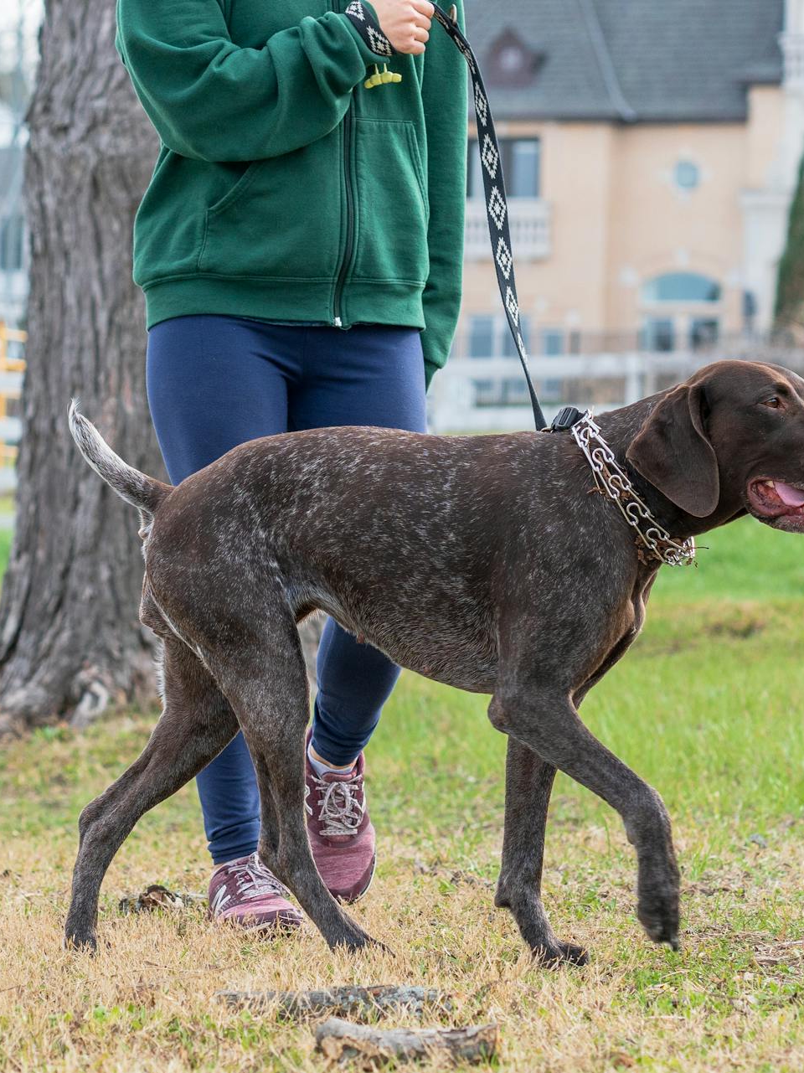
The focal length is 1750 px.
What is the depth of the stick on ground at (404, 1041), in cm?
305.5
